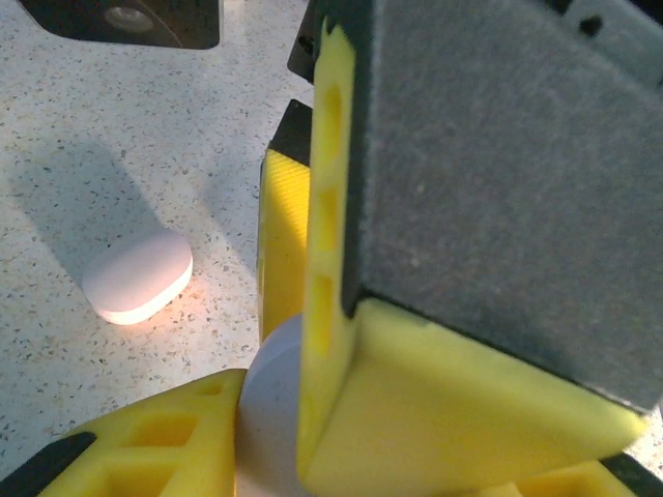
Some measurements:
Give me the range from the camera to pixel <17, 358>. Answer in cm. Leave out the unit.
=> 20.1
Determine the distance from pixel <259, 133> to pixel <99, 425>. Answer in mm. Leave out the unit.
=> 291
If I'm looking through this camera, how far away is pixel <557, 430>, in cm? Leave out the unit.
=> 3.9
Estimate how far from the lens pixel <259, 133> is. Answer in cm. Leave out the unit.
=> 32.7
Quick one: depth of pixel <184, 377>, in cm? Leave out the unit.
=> 21.7
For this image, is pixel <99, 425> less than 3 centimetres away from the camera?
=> Nope
